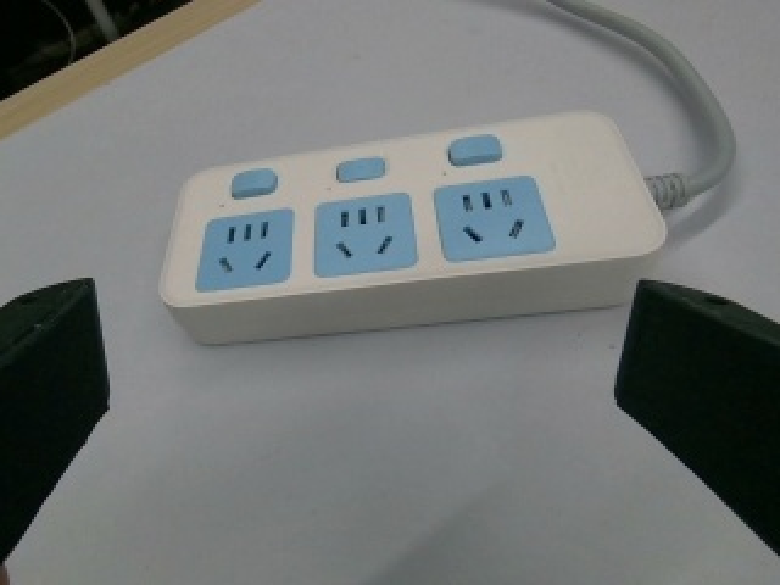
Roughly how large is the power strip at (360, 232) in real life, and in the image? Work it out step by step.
Actual span ≈ 16.4 cm
Endpoints: (167, 253), (654, 202)
Apparent span = √((654 − 167)² + (253 − 202)²) = 490 px
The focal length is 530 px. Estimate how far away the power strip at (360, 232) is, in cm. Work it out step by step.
Depth = focal length × actual span ÷ apparent span = 530 × 16.4 ÷ 490 = 17.7 cm
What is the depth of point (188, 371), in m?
0.198
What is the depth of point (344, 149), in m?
0.209
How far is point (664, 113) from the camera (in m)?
0.223
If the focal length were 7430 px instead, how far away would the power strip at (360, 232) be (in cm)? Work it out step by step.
Depth = focal length × actual span ÷ apparent span = 7430 × 16.4 ÷ 490 = 248.7 cm
